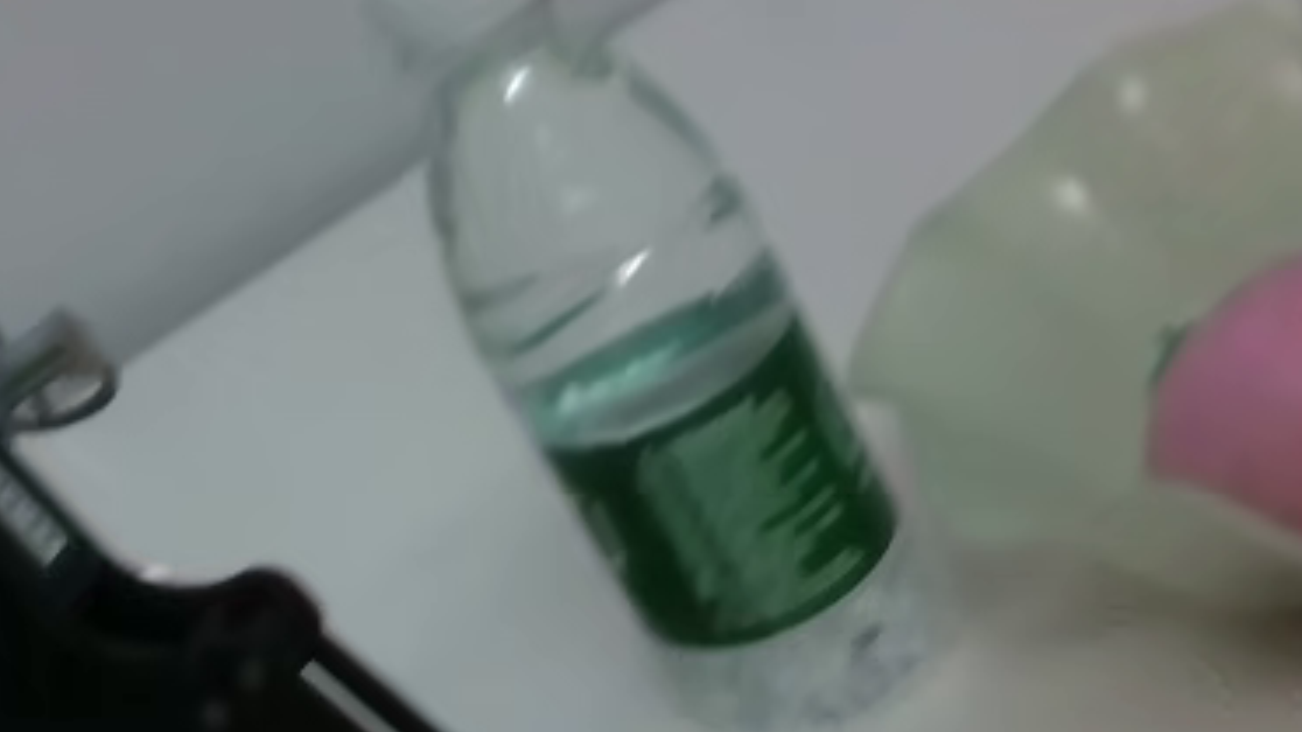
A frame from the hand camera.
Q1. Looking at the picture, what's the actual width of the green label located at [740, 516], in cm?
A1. 5.3 centimeters.

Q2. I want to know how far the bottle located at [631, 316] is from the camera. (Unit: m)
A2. 0.390 meters.

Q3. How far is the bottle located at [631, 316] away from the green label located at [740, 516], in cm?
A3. 4.5 centimeters.

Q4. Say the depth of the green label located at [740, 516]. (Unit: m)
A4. 0.403 meters.

